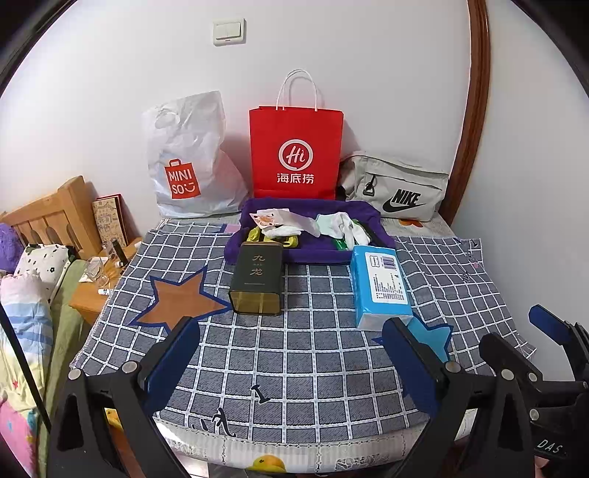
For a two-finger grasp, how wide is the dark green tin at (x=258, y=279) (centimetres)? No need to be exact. I'd say 8 cm.
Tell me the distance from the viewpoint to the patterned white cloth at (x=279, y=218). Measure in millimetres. 492 mm, roughly.
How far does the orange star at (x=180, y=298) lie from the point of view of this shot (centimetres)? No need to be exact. Estimated at 38 cm.
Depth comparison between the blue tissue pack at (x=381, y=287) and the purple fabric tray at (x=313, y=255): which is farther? The purple fabric tray is further away.
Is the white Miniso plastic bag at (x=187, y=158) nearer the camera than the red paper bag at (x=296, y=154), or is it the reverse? The white Miniso plastic bag, I think.
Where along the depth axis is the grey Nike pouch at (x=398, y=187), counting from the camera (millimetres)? About 556 mm from the camera.
